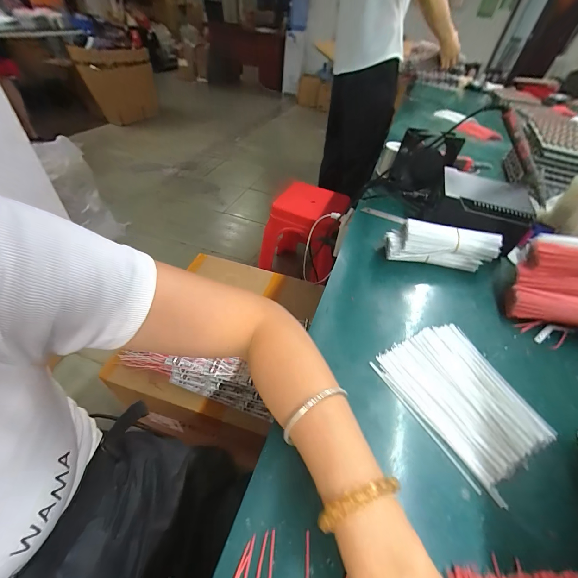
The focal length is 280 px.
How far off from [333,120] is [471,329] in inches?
35.96

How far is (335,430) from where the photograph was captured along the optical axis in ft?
0.662

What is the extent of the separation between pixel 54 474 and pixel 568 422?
0.483 m

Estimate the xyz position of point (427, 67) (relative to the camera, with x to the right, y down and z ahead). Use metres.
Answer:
(0.559, -0.896, 1.125)

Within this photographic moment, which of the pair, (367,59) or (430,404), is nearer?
(430,404)

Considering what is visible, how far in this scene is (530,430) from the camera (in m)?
0.278

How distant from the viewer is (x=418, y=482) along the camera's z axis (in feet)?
0.808

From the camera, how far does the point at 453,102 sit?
1.299 m

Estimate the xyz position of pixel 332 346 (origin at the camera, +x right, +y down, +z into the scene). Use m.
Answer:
(0.053, 0.070, 0.339)

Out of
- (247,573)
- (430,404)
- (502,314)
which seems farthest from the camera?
(502,314)

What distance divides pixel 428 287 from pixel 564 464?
0.234 metres

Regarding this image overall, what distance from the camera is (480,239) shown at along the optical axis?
1.361ft

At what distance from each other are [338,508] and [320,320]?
209mm

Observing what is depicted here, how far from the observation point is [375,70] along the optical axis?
2.753 feet

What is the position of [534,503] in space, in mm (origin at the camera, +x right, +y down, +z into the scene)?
(216, 188, 245)

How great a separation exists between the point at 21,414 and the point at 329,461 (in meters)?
0.204

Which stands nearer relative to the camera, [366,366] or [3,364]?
[3,364]

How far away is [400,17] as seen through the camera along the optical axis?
740mm

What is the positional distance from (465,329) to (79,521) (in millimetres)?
488

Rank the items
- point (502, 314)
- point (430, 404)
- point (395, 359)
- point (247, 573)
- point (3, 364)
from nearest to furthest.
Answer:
point (3, 364)
point (247, 573)
point (430, 404)
point (395, 359)
point (502, 314)

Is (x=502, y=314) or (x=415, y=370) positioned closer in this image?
(x=415, y=370)

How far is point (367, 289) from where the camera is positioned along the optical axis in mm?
408

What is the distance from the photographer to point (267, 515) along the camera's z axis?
216 millimetres
